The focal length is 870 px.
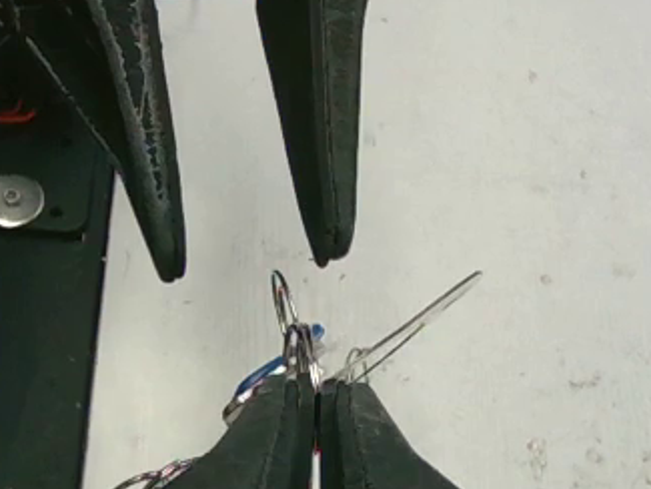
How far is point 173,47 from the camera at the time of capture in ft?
1.642

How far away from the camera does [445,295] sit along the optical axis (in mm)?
470

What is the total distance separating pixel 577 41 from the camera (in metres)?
0.565

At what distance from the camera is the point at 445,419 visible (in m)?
0.441

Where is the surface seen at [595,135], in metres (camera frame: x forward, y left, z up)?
(0.537, -0.166, 0.067)

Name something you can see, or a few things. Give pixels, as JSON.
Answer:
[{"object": "small wire ring", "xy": [285, 303]}]

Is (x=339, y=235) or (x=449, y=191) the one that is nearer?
(x=339, y=235)

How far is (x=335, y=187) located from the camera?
0.156m

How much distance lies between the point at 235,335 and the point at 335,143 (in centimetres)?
29.3

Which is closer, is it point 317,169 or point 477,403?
point 317,169

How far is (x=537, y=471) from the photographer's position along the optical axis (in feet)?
1.443

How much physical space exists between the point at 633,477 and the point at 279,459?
393mm

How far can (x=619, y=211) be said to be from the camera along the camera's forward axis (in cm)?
51.7

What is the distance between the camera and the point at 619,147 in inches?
21.13

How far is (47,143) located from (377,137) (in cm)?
18.1

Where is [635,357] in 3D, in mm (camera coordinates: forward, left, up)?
(479, -173, -63)

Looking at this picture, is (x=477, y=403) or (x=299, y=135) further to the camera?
(x=477, y=403)

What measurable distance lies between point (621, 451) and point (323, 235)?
35.3 cm
